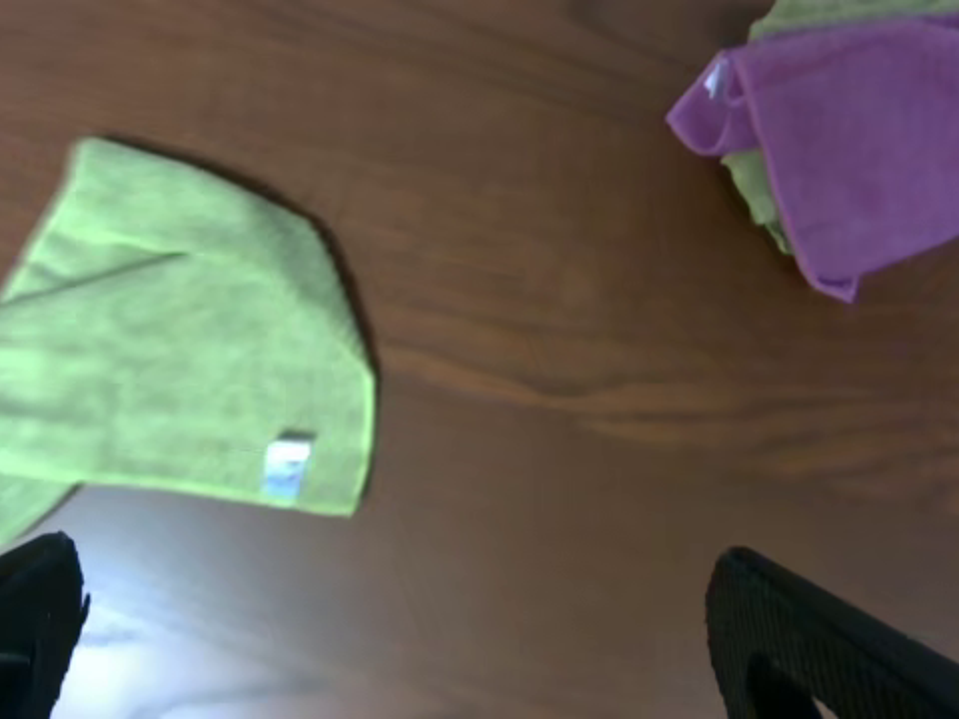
Which thirds line would the purple cloth at [882, 108] have to cross the centre of the frame to reach: left or right?
=> left
Would the centre of the photo get closer to the purple cloth at [882, 108] if the purple cloth at [882, 108] were nudged slightly rightward?
=> no
If I crop the image to keep only what lies right of the gripper, will the white tag at [290, 448] still be in the crop?
=> no
